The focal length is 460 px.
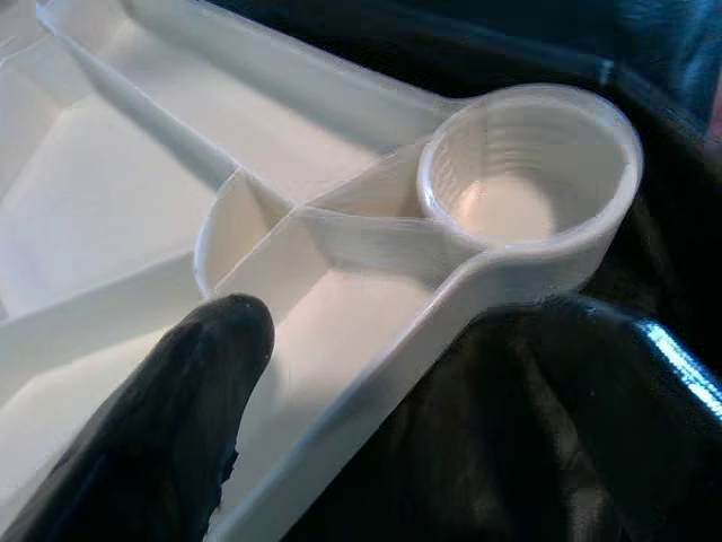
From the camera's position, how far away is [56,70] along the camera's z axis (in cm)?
24.6

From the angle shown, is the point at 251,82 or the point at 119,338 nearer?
the point at 119,338

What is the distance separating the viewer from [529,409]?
0.101 meters

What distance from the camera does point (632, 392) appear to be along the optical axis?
0.069m

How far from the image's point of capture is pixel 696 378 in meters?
0.063

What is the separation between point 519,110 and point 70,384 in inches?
6.50

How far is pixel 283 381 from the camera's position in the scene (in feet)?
0.423

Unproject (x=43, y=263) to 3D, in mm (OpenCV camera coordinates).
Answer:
(-136, -3, 192)

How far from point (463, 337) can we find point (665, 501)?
5.5cm

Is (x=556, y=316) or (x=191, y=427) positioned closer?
(x=191, y=427)

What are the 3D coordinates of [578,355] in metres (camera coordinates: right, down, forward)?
(0.038, 0.015, 0.082)

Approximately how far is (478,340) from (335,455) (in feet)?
0.142

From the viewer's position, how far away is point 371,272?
0.443 feet

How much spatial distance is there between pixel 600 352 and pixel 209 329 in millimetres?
66

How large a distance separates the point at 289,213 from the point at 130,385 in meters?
0.073

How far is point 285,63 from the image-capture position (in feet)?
0.587

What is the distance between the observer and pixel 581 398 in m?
0.080

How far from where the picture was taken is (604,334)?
0.076 m

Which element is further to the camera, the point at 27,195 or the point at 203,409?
the point at 27,195

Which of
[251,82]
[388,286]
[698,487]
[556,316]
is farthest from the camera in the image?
[251,82]

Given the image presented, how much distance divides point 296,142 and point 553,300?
0.117 metres

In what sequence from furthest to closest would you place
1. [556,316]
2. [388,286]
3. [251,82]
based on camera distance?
[251,82]
[388,286]
[556,316]

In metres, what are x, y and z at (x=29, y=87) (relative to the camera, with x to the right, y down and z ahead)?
(-0.180, -0.098, 0.243)
